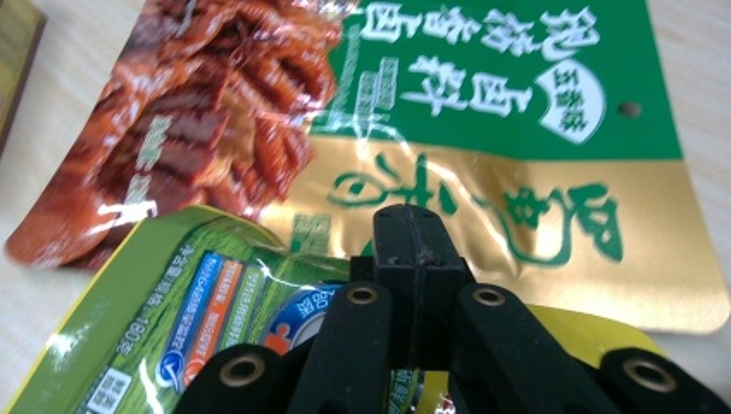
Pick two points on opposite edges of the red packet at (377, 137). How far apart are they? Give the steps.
Physical size ~ 22.9 cm
Opposite edges: (96, 108), (686, 169)
Size in pixels = sqrt((686 - 96)**2 + (169 - 108)**2) = 593 px
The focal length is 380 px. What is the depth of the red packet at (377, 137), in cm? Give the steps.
Depth = focal length * physical size / size in pixels = 380 * 22.9 / 593 = 14.7 cm
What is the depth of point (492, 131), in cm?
14.3
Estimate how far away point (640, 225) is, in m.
0.124
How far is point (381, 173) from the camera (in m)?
0.135
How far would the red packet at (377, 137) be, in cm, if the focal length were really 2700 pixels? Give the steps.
Depth = focal length * physical size / size in pixels = 2700 * 22.9 / 593 = 104.3 cm
